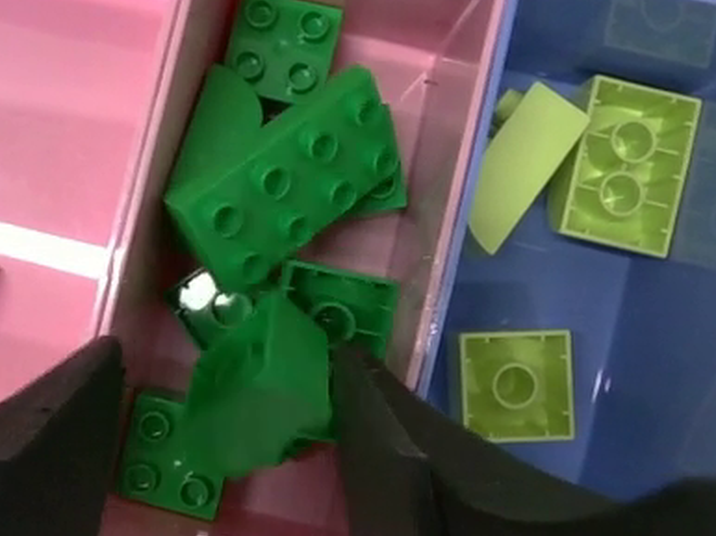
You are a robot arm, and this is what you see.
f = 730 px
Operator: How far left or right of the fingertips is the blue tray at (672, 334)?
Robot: Right by 0.120 m.
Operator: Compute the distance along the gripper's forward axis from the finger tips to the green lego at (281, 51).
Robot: 0.106 m.
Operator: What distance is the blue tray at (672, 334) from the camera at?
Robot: 0.198 m.
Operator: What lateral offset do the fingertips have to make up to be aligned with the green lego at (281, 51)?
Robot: Right by 0.013 m.
